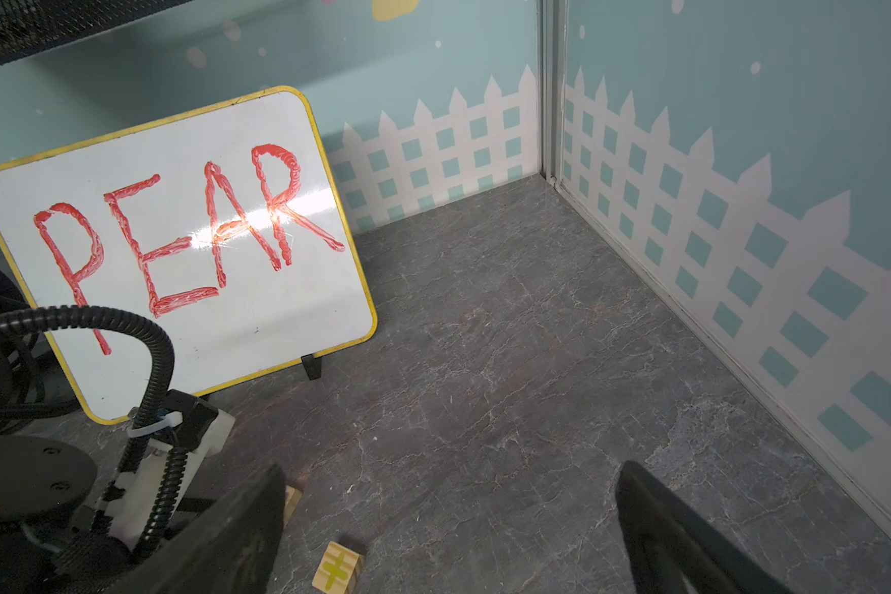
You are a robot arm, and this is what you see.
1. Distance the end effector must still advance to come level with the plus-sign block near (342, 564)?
9.3 cm forward.
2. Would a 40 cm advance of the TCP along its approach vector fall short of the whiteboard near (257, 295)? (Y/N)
N
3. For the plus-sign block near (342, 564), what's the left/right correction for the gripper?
Close to 8.9 cm left.
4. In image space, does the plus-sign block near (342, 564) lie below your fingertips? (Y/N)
Y.
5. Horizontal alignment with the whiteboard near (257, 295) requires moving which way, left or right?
The whiteboard near (257, 295)? left.
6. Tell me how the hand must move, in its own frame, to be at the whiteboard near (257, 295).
Shift 23.2 cm left, 9.2 cm down and 29.7 cm forward.
